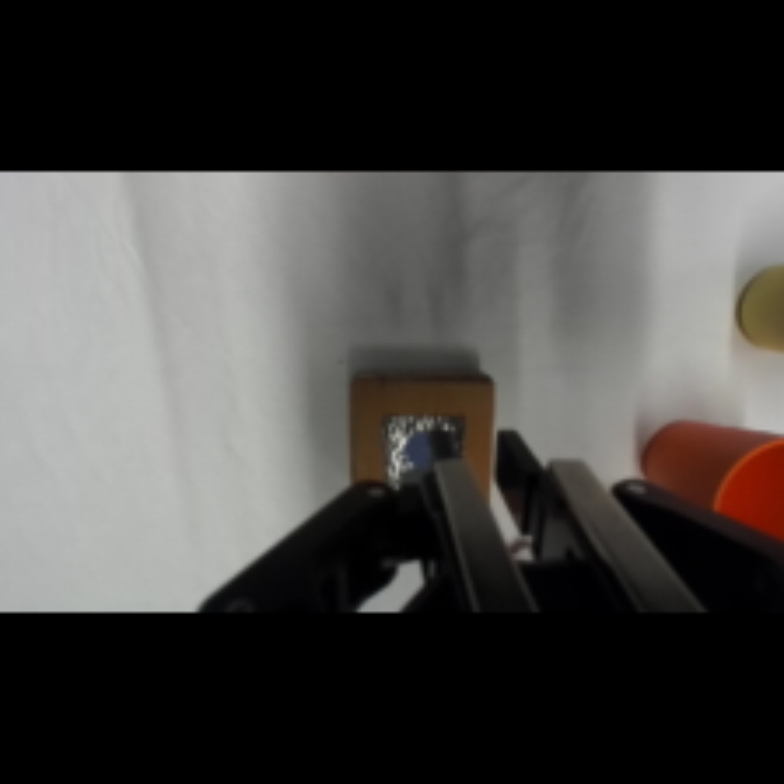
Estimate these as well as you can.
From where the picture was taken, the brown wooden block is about 9.9 inches away.
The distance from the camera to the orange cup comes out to 11.0 inches.
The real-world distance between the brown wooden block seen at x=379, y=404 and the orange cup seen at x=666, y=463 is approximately 7.7 inches.
